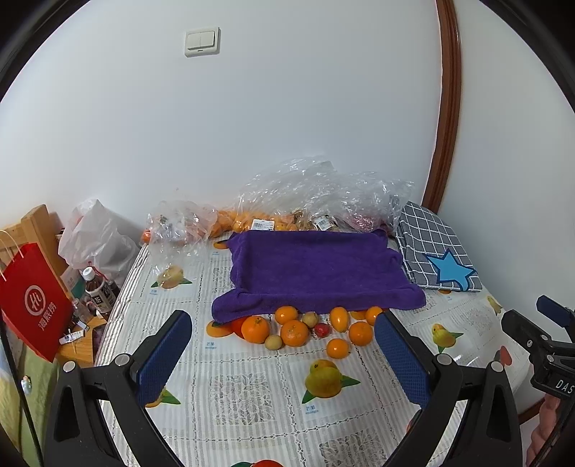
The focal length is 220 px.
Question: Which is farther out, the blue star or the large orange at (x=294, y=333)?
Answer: The blue star

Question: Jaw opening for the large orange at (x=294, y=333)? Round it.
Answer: 4cm

